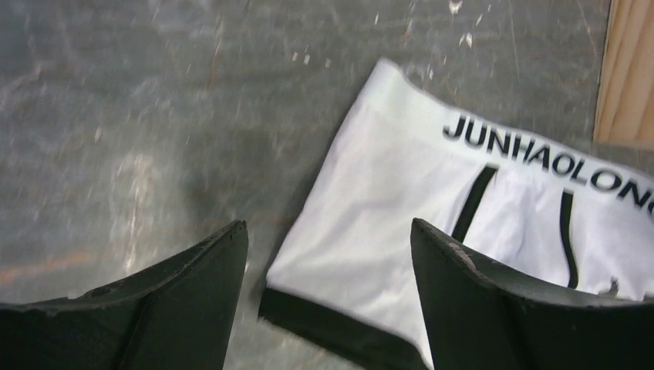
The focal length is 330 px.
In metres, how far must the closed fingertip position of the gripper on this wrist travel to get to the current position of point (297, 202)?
0.063

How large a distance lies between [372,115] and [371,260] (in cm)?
9.9

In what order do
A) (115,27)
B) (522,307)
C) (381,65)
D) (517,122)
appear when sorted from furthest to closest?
(517,122), (381,65), (115,27), (522,307)

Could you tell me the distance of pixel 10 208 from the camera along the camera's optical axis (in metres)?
0.161

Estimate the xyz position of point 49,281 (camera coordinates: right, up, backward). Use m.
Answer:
(-0.145, -0.049, -0.169)

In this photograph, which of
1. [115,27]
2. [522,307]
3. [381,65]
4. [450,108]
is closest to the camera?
[522,307]

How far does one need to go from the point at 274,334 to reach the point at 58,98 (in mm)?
177

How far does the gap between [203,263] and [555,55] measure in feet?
1.013

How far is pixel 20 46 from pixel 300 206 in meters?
0.159

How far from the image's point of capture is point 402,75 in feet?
0.739

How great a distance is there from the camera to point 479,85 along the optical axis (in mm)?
247

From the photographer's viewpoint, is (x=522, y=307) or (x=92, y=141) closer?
(x=522, y=307)

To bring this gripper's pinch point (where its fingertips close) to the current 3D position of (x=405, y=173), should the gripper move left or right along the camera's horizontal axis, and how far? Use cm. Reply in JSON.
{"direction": "right", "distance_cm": 5.3}

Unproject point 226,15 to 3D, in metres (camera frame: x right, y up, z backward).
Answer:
(-0.059, 0.096, -0.185)

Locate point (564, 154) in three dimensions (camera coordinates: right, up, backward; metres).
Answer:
(0.182, 0.025, -0.259)

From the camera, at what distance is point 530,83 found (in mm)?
263

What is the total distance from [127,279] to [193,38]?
0.143 m

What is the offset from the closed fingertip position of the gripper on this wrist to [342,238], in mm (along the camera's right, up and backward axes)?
(9, -16, -71)

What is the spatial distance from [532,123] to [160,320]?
29.1cm

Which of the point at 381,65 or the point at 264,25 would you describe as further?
the point at 381,65

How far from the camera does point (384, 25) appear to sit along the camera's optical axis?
0.218m

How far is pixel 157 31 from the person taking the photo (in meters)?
0.175

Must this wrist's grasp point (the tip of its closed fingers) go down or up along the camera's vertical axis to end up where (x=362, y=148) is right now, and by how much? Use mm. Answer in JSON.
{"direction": "up", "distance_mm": 43}

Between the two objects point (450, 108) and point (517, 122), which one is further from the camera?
point (517, 122)

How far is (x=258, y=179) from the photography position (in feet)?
0.654

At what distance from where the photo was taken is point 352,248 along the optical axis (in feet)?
0.735

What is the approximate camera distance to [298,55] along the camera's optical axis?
0.659 feet
